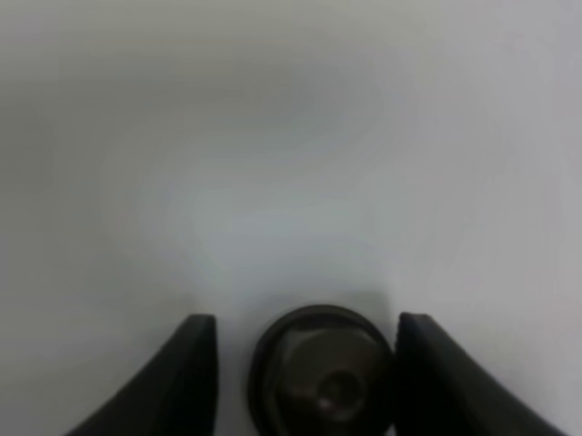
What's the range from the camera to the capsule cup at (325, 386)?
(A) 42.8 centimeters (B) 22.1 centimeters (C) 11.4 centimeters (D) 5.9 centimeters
C
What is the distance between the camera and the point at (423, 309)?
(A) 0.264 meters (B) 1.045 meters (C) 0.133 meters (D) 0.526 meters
C
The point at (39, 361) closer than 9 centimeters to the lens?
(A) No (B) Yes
A
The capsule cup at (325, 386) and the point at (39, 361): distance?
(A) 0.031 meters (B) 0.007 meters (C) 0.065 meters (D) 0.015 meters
C
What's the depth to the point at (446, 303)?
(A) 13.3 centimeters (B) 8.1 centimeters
A
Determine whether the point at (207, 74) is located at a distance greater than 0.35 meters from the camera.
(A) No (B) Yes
A
